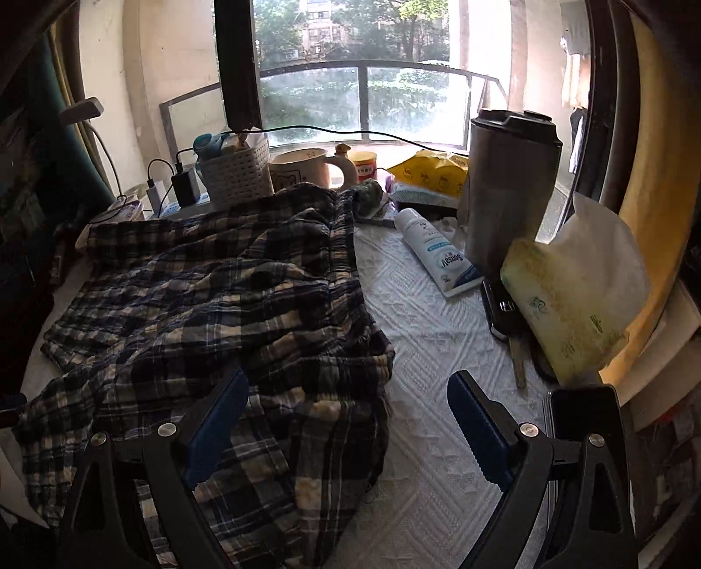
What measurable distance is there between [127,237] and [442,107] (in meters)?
2.00

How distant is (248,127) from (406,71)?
161.1cm

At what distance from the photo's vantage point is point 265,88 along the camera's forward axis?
4.505 feet

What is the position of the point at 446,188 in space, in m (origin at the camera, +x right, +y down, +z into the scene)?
(0.134, -0.153, 0.332)

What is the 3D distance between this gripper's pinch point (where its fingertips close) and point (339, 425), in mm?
35

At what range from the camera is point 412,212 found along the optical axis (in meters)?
0.30

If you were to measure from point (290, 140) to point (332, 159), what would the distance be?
5.531 feet

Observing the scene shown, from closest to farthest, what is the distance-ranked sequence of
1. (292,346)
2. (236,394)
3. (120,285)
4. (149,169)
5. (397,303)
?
1. (236,394)
2. (292,346)
3. (397,303)
4. (120,285)
5. (149,169)

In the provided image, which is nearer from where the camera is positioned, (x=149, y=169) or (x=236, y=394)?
(x=236, y=394)

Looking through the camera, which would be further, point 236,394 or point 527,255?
point 527,255

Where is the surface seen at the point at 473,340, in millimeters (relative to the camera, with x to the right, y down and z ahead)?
(103, 33, 205)

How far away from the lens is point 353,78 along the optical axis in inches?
53.38

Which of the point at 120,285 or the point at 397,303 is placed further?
the point at 120,285

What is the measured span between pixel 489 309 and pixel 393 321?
0.09 meters

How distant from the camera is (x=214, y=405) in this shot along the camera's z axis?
0.08 metres

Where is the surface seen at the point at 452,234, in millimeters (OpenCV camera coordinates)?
(124, -79, 300)

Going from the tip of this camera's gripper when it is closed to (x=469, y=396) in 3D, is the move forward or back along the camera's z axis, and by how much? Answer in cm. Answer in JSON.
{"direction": "back", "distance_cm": 3.9}

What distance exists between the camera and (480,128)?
170mm

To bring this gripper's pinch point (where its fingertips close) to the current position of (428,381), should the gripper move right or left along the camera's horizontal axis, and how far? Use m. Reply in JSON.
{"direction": "right", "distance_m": 0.057}

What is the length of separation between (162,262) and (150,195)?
10.22 inches

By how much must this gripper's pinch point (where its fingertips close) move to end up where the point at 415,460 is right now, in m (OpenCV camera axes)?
(0.041, 0.064, 0.016)

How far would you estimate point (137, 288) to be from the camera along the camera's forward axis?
275 millimetres

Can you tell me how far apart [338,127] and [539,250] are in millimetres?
1895

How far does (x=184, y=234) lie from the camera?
314 mm

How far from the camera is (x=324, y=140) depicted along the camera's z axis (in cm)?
170.7

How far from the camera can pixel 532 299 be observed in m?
0.18

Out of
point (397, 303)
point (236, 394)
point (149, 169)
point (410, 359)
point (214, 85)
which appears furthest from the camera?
point (149, 169)
